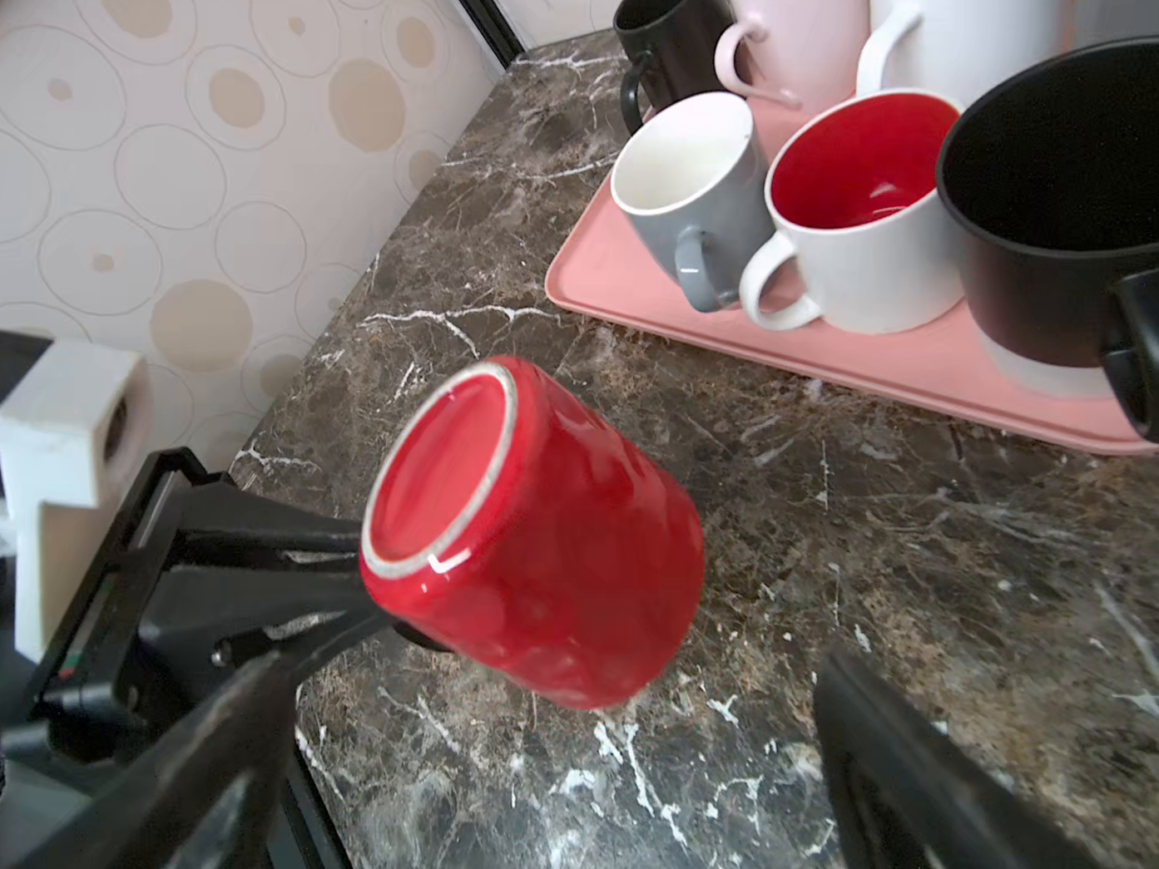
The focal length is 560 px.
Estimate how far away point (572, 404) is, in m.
0.17
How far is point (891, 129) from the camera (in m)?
0.27
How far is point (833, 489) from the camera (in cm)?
27.2
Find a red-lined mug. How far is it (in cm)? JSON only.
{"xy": [533, 534], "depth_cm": 14.9}
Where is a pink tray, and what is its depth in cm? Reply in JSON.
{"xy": [928, 367], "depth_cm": 27.3}
